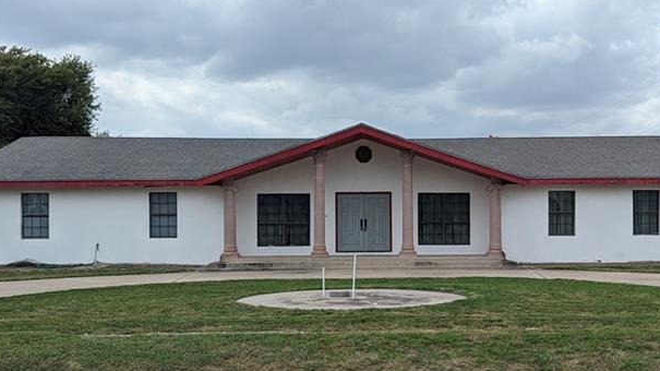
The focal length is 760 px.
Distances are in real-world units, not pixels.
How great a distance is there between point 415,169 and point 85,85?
2945 centimetres

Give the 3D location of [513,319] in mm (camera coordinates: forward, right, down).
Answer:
(10871, 2668, 1944)

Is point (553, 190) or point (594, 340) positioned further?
point (553, 190)

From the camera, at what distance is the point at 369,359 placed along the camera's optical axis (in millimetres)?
8617

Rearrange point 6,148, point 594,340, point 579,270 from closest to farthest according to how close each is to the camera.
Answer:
point 594,340, point 579,270, point 6,148

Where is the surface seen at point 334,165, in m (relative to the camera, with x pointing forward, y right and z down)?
(24.41, 0.16, -0.63)

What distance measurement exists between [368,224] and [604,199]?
25.2ft

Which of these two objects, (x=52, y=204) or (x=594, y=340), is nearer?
(x=594, y=340)

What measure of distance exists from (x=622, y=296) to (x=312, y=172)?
12.6 m

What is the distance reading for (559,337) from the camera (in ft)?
30.5

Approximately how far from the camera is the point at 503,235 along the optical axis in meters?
24.2

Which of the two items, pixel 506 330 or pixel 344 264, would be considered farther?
pixel 344 264

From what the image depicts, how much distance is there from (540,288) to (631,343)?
20.5 feet

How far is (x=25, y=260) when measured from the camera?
2443 centimetres

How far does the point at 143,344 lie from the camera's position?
9.40 meters

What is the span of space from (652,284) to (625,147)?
11.7 metres

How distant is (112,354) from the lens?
8962 mm

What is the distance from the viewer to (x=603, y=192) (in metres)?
24.1

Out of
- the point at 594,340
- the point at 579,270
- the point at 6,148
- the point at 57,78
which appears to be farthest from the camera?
the point at 57,78

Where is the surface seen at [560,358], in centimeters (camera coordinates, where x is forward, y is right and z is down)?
(849, 263, 198)

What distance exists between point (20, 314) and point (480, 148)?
19.2 meters

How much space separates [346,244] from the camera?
2440 centimetres

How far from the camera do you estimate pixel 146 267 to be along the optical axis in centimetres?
2304
